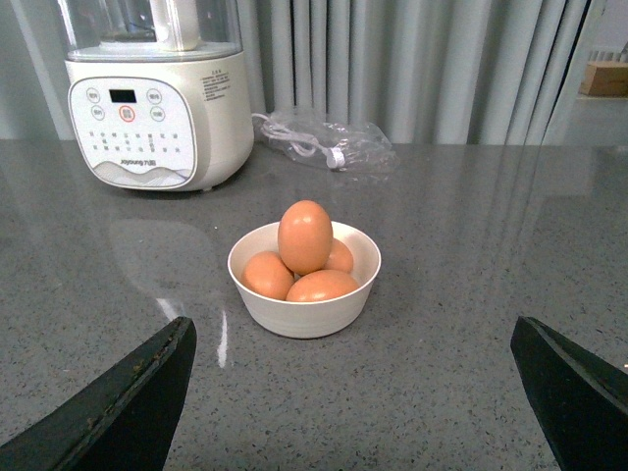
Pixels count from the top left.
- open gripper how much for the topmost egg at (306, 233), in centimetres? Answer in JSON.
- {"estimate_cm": 4.1}
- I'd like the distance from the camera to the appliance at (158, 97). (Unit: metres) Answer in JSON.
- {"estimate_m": 0.429}
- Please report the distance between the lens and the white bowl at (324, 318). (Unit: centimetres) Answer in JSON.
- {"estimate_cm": 27.4}
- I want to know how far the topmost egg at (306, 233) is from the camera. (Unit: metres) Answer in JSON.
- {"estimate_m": 0.288}
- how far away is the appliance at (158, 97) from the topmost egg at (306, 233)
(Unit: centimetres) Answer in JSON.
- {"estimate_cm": 26.6}
